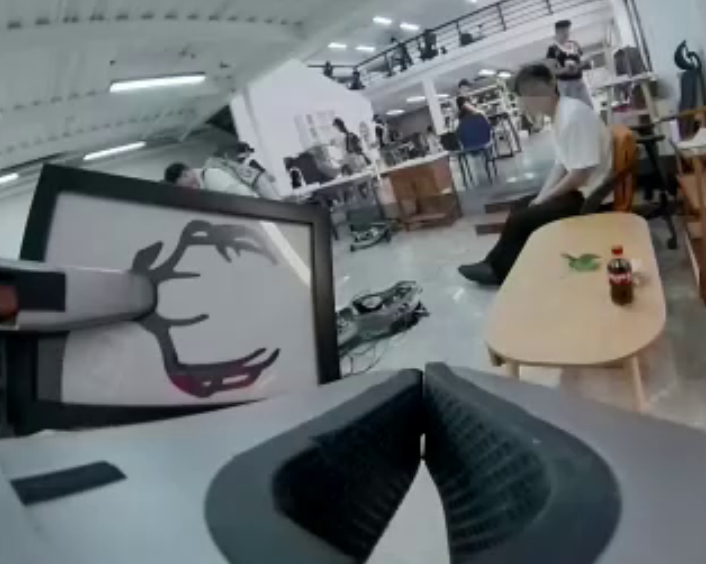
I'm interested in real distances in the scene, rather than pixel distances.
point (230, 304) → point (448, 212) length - 139.3 inches
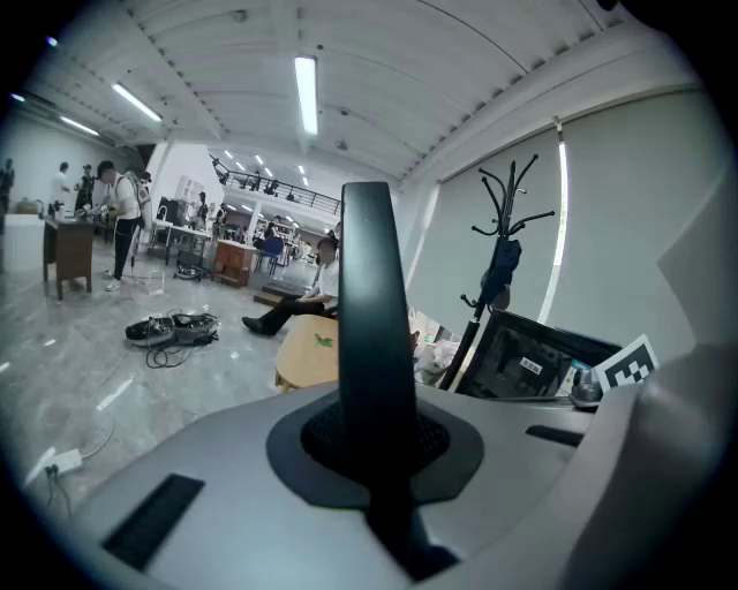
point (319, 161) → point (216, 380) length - 140.8 inches
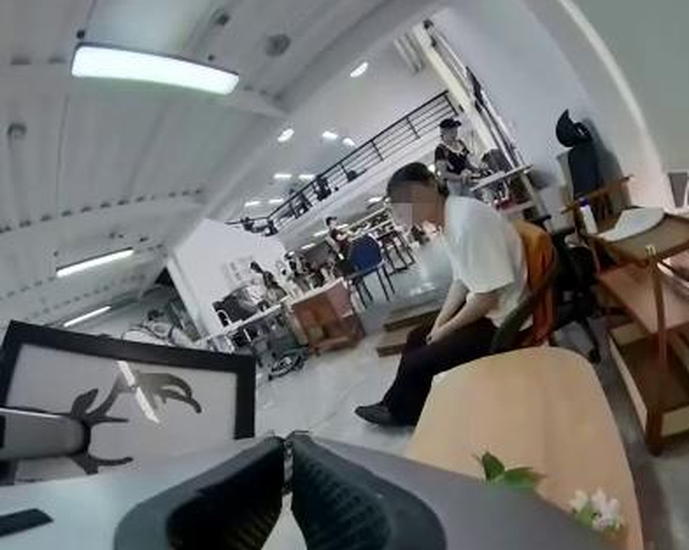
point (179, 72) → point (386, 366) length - 106.6 inches
